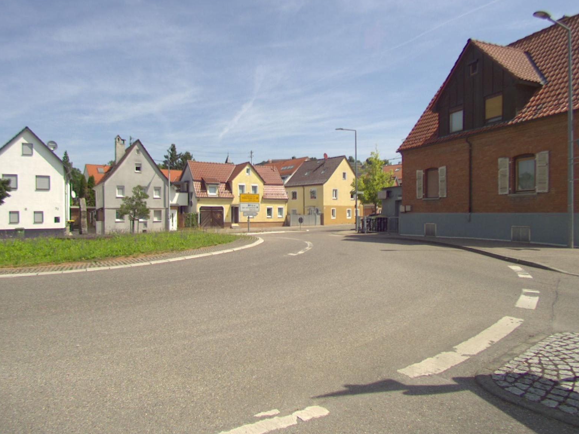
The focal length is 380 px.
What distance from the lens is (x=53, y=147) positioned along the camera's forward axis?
36.2 metres

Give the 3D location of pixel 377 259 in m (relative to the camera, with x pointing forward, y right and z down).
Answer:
(10.16, 2.30, 1.09)

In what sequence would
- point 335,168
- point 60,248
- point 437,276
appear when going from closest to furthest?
point 437,276 < point 60,248 < point 335,168

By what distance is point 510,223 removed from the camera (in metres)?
16.1

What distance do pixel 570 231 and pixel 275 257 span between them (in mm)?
11023

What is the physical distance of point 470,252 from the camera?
39.7 ft

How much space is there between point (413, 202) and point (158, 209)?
24585 millimetres

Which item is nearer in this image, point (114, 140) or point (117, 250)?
point (117, 250)

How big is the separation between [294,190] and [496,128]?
38.1 m

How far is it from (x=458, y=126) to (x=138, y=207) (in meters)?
28.0

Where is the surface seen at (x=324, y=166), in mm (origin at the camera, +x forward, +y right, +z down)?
(53332, 4779, -6938)

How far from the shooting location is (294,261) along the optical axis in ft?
32.1

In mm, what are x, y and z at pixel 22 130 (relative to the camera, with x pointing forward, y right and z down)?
(29602, -22306, -7041)

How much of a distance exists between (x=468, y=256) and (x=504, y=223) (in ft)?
22.2

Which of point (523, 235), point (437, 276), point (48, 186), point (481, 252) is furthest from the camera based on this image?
point (48, 186)

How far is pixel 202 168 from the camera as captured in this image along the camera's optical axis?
4248cm

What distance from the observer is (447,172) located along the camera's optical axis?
19.1 m

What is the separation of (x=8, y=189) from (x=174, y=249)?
2194cm

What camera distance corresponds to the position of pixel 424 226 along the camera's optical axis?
20517 millimetres

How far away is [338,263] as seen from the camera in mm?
9404

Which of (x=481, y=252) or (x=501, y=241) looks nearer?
(x=481, y=252)

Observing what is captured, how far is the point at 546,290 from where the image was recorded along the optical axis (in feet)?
22.0

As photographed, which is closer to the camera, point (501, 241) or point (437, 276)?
point (437, 276)
